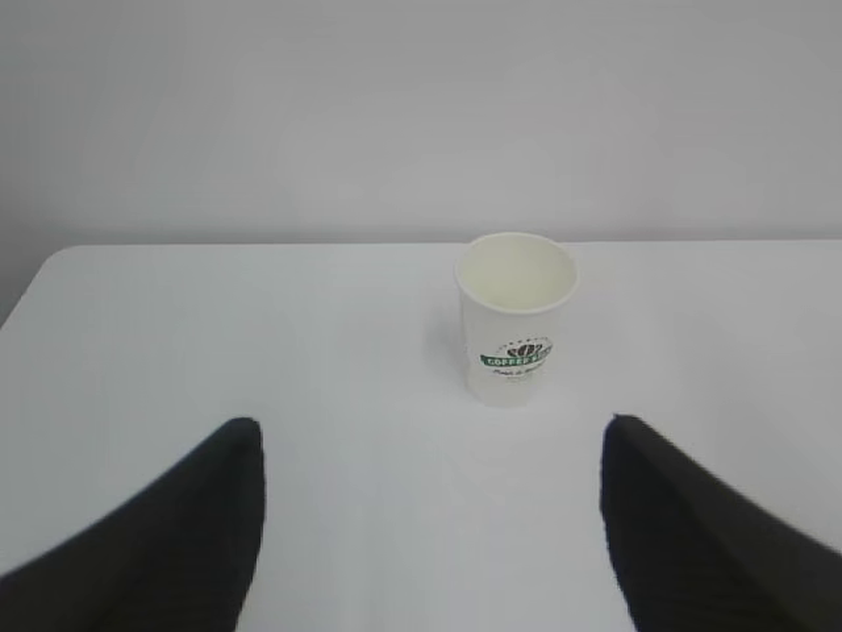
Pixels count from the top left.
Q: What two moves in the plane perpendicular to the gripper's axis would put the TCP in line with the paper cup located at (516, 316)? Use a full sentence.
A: The in-plane displacement from the gripper axis to the paper cup located at (516, 316) amounts to 6 cm to the right and 10 cm down.
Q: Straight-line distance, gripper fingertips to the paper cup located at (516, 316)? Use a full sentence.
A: The paper cup located at (516, 316) sits 32 cm from the gripper's fingertips.
